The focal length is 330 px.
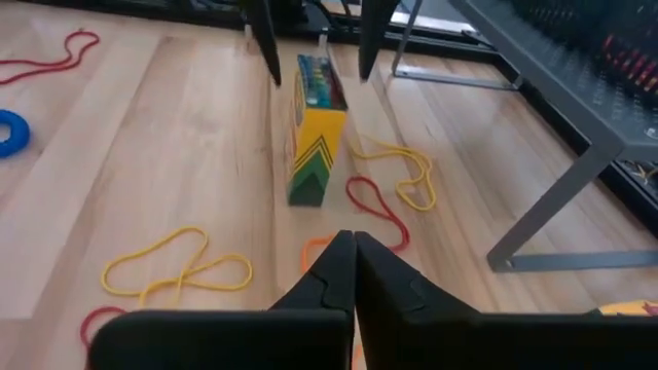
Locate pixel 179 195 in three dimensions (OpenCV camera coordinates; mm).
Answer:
(-116, 7, 263)

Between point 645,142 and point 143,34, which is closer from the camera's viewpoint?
point 645,142

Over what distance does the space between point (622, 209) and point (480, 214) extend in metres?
0.186

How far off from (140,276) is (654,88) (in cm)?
34.1

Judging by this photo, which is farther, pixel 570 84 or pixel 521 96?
pixel 521 96

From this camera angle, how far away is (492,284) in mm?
261

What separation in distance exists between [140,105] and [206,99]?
0.063 metres

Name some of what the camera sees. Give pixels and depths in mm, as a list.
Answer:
- upright crayon box (312, 130): 219 mm

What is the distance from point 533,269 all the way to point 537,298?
27mm

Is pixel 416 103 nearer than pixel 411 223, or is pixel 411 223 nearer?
pixel 411 223

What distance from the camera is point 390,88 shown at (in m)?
0.446

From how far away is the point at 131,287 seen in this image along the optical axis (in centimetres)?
20.8

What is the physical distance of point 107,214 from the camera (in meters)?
0.239

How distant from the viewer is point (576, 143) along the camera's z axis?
1.393 ft

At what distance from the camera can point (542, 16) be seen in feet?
0.925

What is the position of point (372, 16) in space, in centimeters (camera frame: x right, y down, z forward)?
(2.9, -10.6, 20.6)

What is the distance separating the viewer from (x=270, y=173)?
0.298m

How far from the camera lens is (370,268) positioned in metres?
0.079
